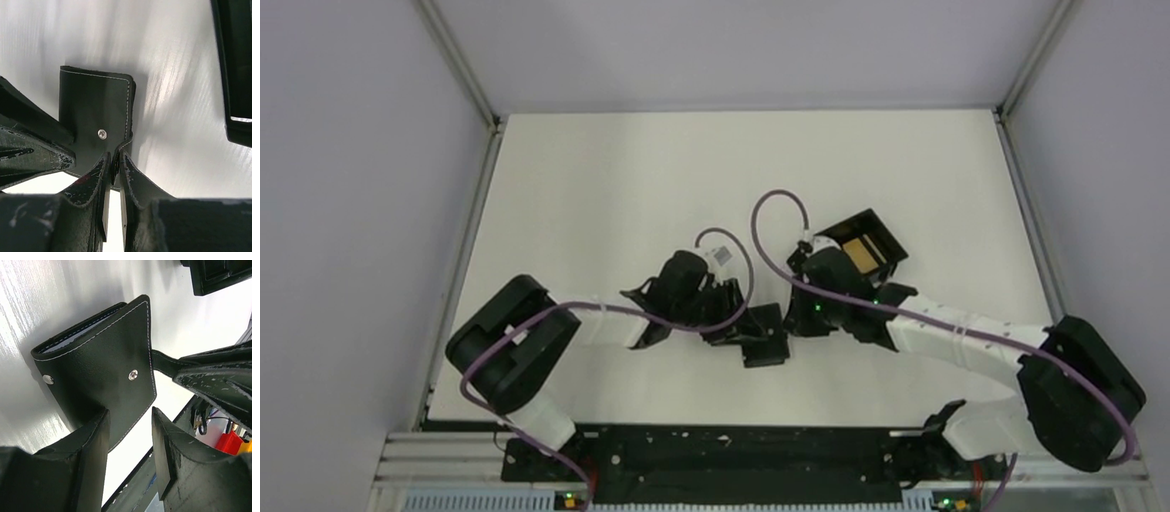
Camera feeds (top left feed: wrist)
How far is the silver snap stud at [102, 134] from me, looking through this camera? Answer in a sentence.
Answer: The silver snap stud at [102, 134] is at a depth of 17.5 centimeters.
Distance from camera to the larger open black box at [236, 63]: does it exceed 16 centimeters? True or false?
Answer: False.
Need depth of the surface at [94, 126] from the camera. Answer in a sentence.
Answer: The camera depth at the surface at [94, 126] is 17.7 centimeters.
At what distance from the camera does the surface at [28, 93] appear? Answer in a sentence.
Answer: The distance between the lens and the surface at [28, 93] is 21.8 centimeters.
